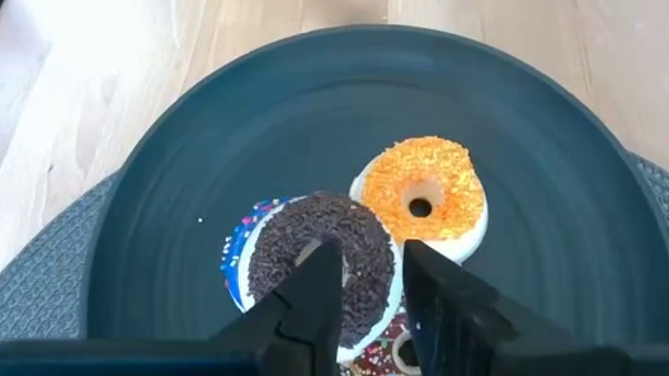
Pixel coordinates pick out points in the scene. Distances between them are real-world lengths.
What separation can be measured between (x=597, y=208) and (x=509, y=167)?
0.110 feet

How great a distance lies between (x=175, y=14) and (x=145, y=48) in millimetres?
27

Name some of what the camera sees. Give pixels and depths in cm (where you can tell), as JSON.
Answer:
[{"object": "chocolate-sprinkled ring donut", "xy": [364, 241]}, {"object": "orange-sprinkled mini donut", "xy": [419, 201], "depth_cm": 14.5}]

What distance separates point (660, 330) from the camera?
0.125 metres

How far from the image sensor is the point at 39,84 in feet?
0.729

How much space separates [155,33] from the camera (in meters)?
0.230

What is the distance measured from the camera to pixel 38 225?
18.5 centimetres

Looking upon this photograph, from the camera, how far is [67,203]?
0.188 meters

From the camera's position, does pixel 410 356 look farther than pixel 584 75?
No

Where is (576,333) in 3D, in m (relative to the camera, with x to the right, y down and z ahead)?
(0.081, 0.049, 0.136)

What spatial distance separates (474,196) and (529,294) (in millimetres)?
41

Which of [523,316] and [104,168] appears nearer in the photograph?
[523,316]

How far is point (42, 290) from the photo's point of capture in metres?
0.169

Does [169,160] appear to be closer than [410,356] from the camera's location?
No

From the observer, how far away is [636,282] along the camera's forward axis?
13.4 centimetres

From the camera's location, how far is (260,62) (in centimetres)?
17.3

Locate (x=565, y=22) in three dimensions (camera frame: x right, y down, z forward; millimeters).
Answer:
(117, -84, 211)

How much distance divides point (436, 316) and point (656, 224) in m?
0.103
